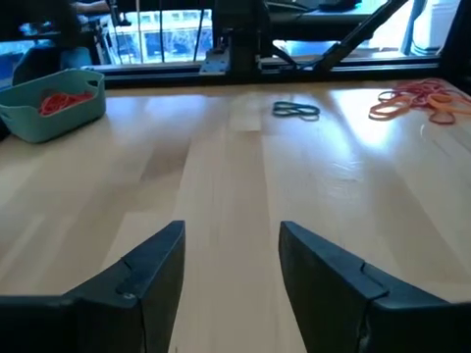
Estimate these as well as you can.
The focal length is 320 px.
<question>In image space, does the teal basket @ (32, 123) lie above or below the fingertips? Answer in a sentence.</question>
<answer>The teal basket @ (32, 123) appears above the fingertips in the image.</answer>
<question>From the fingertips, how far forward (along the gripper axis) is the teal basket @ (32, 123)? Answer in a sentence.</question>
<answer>The gripper's remaining advance to be level with the teal basket @ (32, 123) is 32 cm.</answer>
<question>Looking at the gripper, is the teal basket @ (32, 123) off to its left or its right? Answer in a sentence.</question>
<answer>Compared with the jaws, the teal basket @ (32, 123) is off to the left.</answer>
